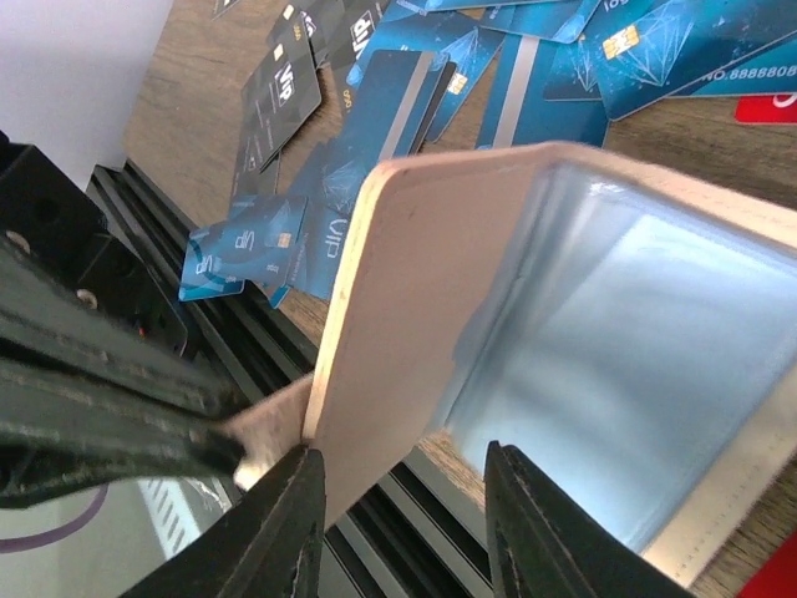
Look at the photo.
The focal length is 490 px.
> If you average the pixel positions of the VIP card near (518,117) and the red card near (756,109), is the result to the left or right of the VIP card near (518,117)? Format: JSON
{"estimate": "right"}
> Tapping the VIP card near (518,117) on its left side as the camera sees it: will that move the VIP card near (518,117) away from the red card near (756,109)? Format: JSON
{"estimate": "no"}
